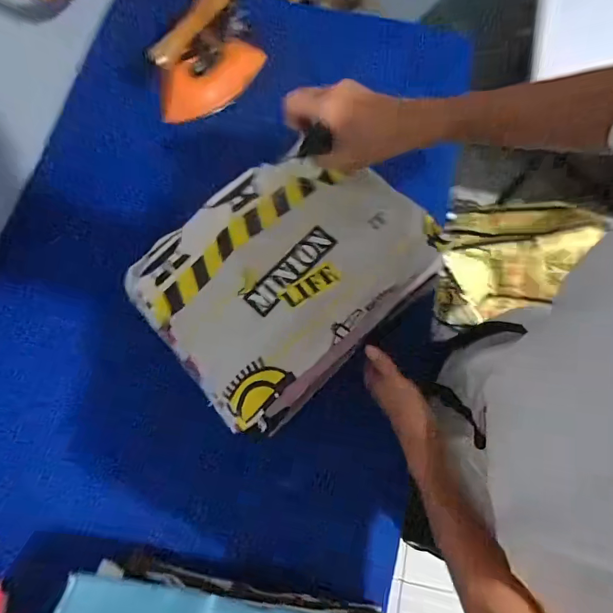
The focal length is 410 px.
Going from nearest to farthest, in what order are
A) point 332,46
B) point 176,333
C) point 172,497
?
point 176,333 < point 172,497 < point 332,46

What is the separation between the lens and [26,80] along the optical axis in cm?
59.7

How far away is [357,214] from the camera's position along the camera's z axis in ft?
1.67

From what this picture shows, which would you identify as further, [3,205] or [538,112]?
[3,205]

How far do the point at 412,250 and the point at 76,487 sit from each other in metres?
0.54

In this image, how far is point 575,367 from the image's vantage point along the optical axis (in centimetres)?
28.1

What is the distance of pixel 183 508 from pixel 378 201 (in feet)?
1.62

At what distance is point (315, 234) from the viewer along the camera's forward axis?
492mm

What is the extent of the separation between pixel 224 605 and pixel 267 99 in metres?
0.76

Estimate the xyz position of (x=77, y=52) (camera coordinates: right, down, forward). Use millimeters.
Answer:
(-347, -385, 618)

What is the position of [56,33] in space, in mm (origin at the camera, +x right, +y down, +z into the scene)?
(-365, -398, 597)

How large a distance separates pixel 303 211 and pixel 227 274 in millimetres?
121

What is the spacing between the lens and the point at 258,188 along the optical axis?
0.51 meters

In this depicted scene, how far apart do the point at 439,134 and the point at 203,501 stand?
555mm

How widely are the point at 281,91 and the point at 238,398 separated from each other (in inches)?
23.32

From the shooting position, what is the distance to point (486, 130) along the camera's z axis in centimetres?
40.0

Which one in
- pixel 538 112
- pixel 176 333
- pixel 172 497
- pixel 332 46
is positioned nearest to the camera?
pixel 538 112

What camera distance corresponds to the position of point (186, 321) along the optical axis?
48.3 cm

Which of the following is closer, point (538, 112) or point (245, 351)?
point (538, 112)

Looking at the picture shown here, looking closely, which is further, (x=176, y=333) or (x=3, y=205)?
(x=3, y=205)

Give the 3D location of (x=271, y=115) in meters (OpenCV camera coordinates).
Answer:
(-0.065, -0.352, 0.754)

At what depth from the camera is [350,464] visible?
0.61 metres

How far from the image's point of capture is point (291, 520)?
0.58 meters
